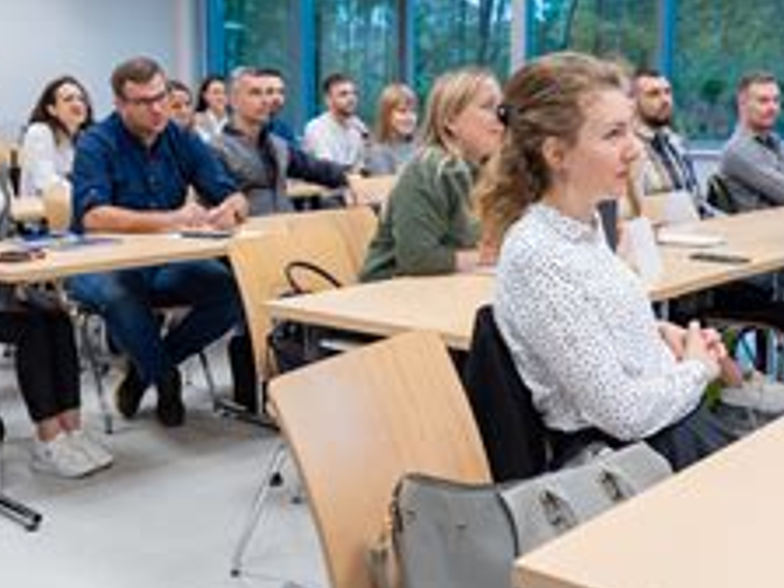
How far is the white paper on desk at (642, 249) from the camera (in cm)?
278.5
